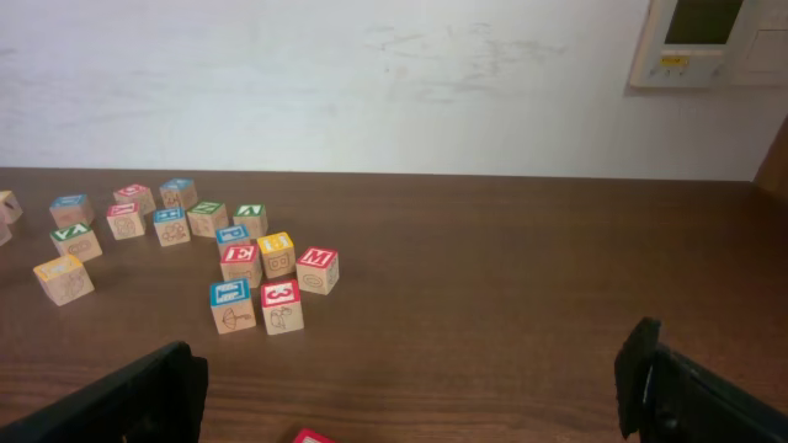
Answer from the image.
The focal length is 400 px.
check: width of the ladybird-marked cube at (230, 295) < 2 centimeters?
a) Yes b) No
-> b
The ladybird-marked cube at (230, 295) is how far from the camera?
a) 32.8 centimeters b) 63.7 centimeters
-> a
